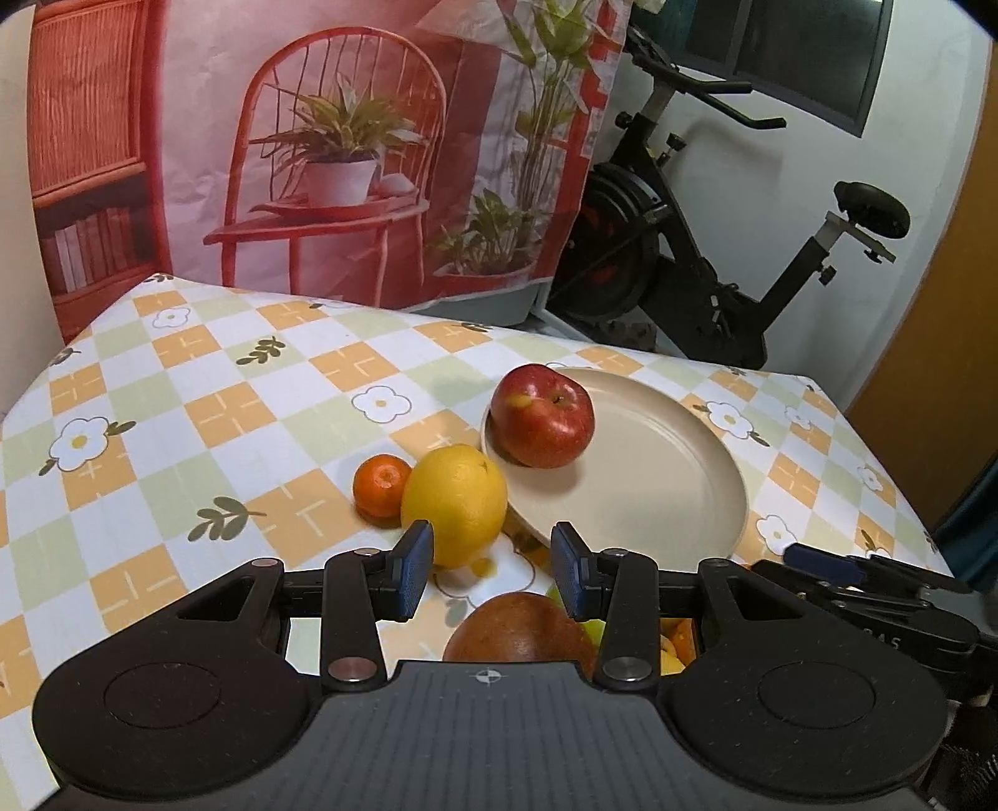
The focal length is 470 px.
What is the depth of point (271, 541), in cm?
23.3
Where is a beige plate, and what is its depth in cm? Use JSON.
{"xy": [656, 485], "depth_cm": 32.2}
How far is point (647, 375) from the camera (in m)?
0.449
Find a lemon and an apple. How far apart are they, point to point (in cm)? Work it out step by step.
Lemon: at (455, 488), depth ≈ 22.6 cm
Apple: at (542, 412), depth ≈ 27.7 cm
Difference in the image plane ≈ 6.1 cm
Depth difference = 27.7 - 22.6 = 5.1 cm
Straight-line distance = √(difference in the image plane² + depth difference²) = √(6.1² + 5.1²) = 8.0 cm
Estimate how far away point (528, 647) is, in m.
0.155
